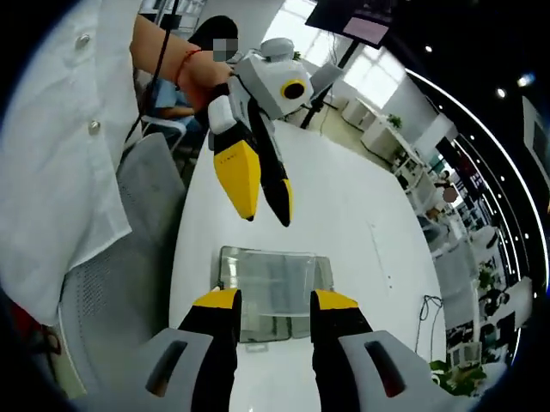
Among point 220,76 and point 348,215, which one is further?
point 348,215

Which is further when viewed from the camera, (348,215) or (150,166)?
(348,215)

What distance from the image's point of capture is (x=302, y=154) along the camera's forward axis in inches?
25.12

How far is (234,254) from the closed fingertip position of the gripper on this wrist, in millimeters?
182

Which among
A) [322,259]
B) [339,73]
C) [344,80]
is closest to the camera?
[322,259]

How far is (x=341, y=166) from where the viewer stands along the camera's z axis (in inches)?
28.75

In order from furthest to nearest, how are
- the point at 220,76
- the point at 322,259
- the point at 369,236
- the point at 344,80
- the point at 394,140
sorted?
the point at 344,80, the point at 394,140, the point at 369,236, the point at 322,259, the point at 220,76

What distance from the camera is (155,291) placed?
0.23m

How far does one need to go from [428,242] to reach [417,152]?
262.8 centimetres

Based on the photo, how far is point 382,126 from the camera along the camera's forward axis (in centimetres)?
299.1

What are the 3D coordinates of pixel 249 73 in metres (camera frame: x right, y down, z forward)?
(-0.024, -0.129, 0.135)

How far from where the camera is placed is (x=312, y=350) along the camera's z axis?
0.28 m

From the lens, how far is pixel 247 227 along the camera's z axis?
0.38m

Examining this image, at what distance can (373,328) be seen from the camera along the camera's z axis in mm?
353

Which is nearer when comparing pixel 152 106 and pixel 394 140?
pixel 152 106

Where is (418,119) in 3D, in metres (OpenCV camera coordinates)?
(4.646, -2.958, 3.994)

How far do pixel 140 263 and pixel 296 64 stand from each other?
33.0 centimetres

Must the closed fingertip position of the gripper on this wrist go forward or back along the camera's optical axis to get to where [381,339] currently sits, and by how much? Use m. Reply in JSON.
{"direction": "back", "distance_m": 0.077}

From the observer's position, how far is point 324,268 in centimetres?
36.6

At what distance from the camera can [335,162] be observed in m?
0.72

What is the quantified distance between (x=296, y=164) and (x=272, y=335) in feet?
1.64

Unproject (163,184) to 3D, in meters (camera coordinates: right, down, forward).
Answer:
(-0.204, -0.048, 0.286)

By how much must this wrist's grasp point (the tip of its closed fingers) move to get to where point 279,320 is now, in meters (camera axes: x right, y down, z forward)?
(0.004, 0.133, 0.154)

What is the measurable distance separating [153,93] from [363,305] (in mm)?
1152

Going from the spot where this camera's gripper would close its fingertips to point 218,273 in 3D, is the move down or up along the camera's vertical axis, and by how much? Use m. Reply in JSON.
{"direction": "down", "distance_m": 0.050}

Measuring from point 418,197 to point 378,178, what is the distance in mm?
1401

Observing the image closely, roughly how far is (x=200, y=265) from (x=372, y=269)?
18.19 inches
